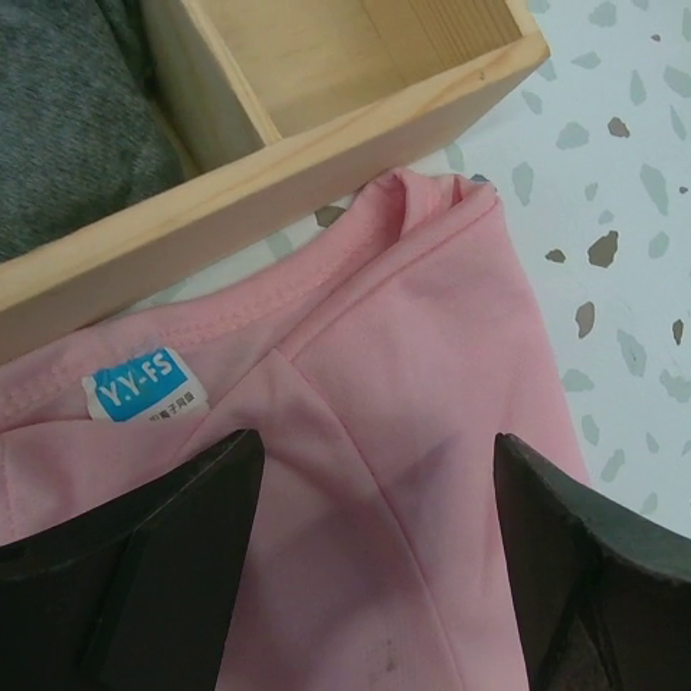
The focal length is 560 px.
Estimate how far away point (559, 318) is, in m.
0.201
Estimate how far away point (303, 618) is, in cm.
14.6
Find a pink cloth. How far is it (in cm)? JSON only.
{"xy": [379, 353], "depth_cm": 15.6}
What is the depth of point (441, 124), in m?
0.147
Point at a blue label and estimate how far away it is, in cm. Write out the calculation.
Position in the image: (127, 389)
Endpoints: (129, 362), (151, 406)
Size in the image = sqrt((151 - 129)^2 + (406 - 362)^2) = 49 px
Actual size ≈ 1.2 cm
Depth = focal length * actual size / size in the image = 560 * 1.2 / 49 = 13.7 cm
